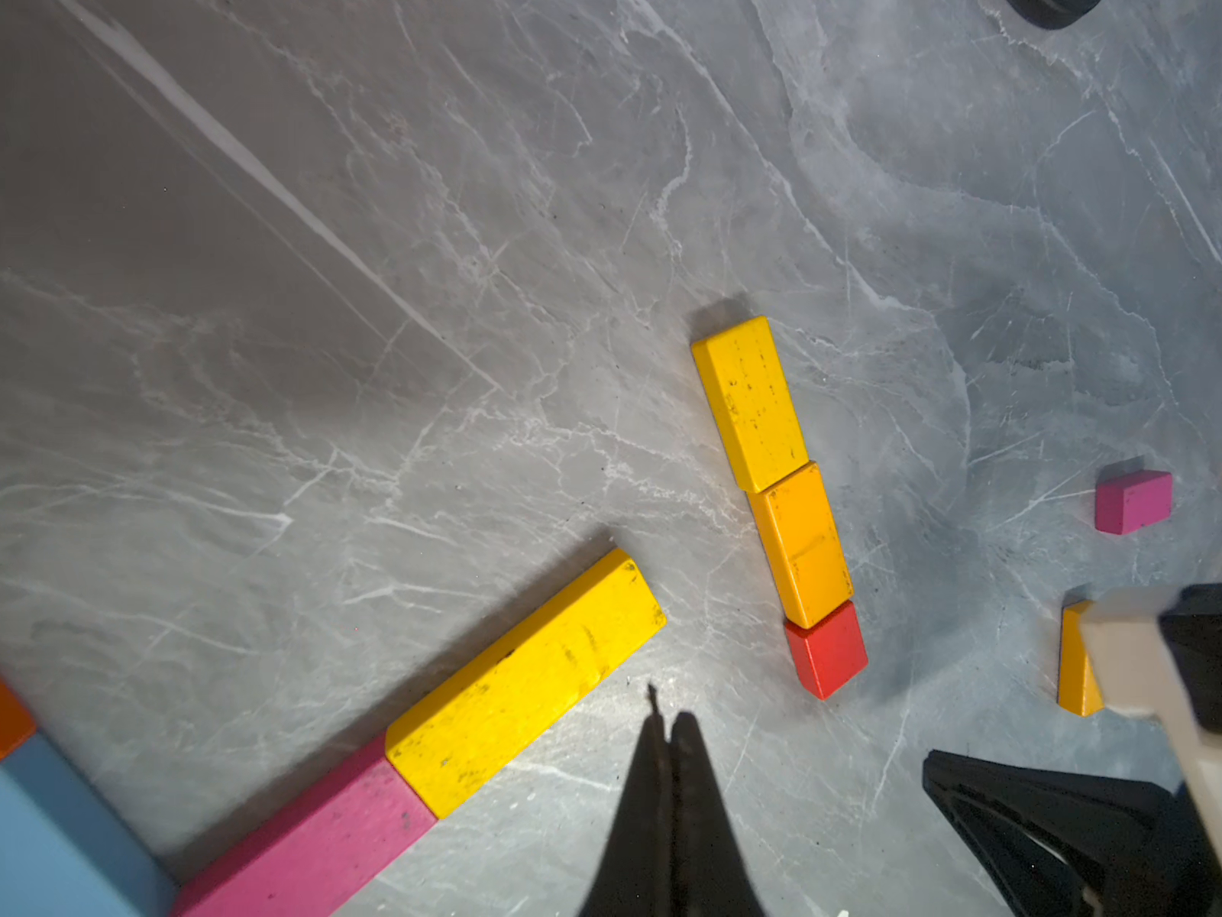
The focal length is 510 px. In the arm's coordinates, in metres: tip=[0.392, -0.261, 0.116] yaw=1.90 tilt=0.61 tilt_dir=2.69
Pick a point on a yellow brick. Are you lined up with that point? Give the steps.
Yellow brick: at (457, 737)
Spot straight below the gripper: (558, 598)
Gap right in the picture ≈ -0.032 m
Gap up in the picture ≈ -0.035 m
Picture right, in the arm's axes = (cos(yaw), sin(yaw)) = (cos(1.90), sin(1.90)) = (-0.323, 0.946)
Picture up, in the arm's axes = (-sin(yaw), cos(yaw)) = (-0.946, -0.323)
Move = gap right × picture right + gap up × picture up = -0.032 × (-0.323, 0.946) + (-0.035) × (-0.946, -0.323) = (0.043, -0.019) m
Target = tip + move = (0.392, -0.261) + (0.043, -0.019) = (0.435, -0.280) m
Length of the move = √(0.043² + (-0.019)²) = 0.047 m
Lined up (within 0.02 m)? 0.047 ≥ 0.02, so no
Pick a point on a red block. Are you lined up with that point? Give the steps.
Red block: at (829, 654)
Spot straight below the gripper: (558, 598)
Gap right in the picture ≈ 0.119 m
Gap up in the picture ≈ -0.039 m
Picture right, in the arm's axes = (cos(yaw), sin(yaw)) = (cos(1.90), sin(1.90)) = (-0.323, 0.946)
Picture up, in the arm's axes = (-sin(yaw), cos(yaw)) = (-0.946, -0.323)
Move = gap right × picture right + gap up × picture up = 0.119 × (-0.323, 0.946) + (-0.039) × (-0.946, -0.323) = (-0.002, 0.125) m
Target = tip + move = (0.392, -0.261) + (-0.002, 0.125) = (0.390, -0.136) m
Length of the move = √((-0.002)² + 0.125²) = 0.125 m
Lined up (within 0.02 m)? 0.125 ≥ 0.02, so no
